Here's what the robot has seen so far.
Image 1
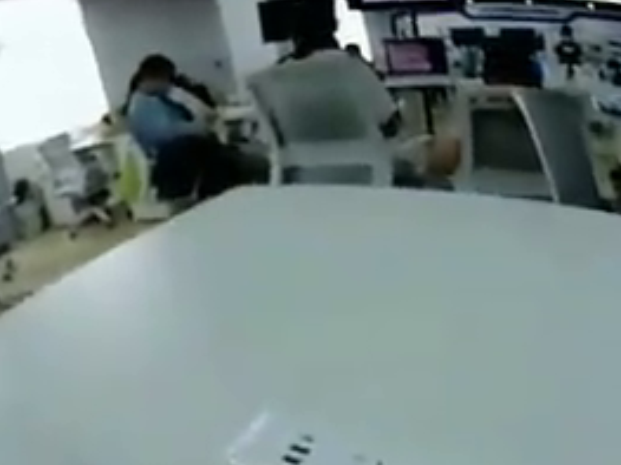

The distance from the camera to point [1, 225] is 2.15 metres.
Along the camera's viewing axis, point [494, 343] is 0.37 metres out.
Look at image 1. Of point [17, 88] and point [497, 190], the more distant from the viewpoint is point [17, 88].
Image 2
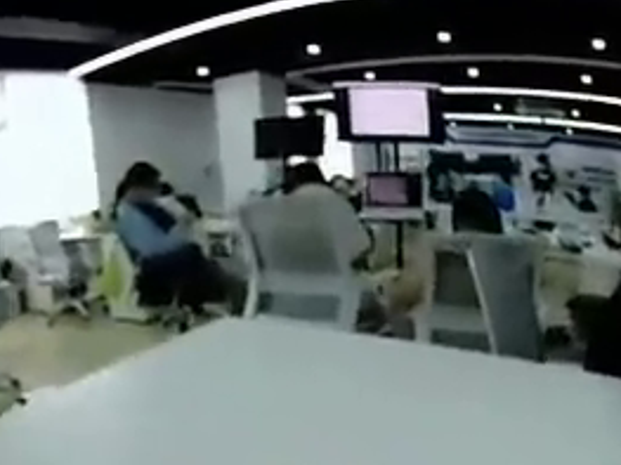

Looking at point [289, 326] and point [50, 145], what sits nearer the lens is point [289, 326].
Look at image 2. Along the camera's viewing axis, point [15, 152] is 4.65 metres out.
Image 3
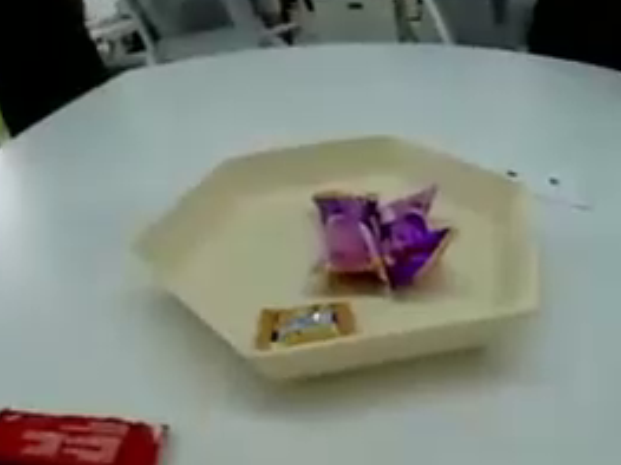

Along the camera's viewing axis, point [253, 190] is 0.33 metres out.
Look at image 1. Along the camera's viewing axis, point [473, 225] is 0.63 metres out.
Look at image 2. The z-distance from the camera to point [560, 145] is 5.54 metres.
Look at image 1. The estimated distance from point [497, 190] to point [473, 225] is 0.98 metres.
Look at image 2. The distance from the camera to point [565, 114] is 5.82 metres.
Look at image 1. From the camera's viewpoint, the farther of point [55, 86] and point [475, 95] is point [55, 86].
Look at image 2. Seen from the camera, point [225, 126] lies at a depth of 6.45 metres.
